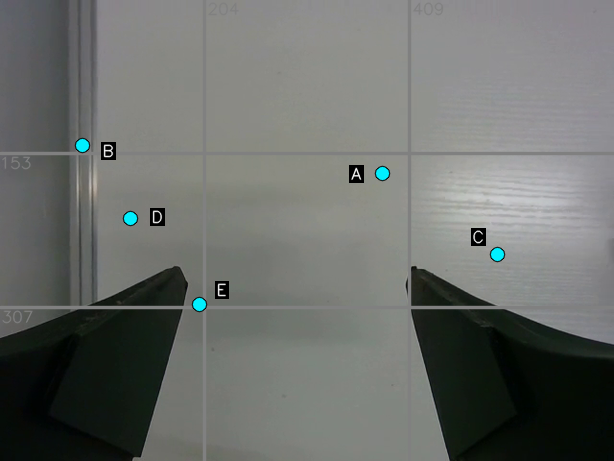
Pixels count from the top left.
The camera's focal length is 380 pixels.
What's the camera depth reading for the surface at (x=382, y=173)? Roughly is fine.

0.28 meters

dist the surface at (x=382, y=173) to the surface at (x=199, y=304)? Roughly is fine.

0.18 meters

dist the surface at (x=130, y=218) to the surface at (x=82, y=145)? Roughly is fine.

0.08 meters

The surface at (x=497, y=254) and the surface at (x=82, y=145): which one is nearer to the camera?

the surface at (x=497, y=254)

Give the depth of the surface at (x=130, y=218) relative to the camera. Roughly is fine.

0.32 meters

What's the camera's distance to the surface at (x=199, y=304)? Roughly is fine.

0.31 meters

